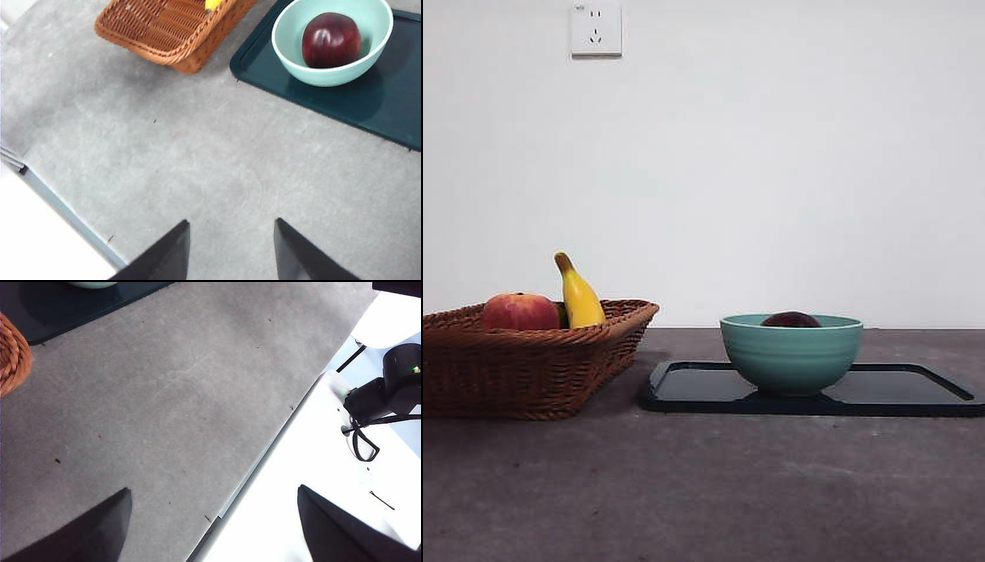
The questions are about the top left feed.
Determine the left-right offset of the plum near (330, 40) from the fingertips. 4.0 inches to the right
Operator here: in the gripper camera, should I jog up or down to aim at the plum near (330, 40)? up
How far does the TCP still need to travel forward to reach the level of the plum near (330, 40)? 9.4 inches
